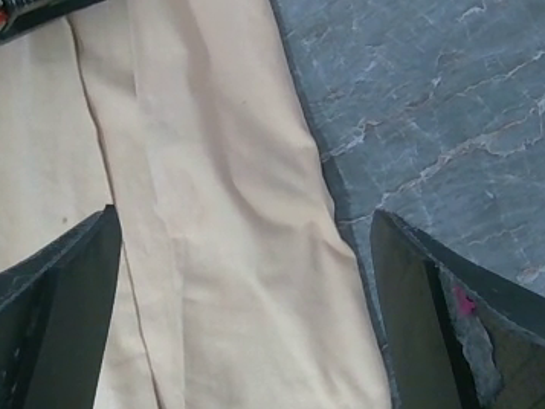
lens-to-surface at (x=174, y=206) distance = 37.1 cm
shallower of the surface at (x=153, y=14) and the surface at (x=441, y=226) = the surface at (x=441, y=226)
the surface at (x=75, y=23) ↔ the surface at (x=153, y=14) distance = 6.7 cm
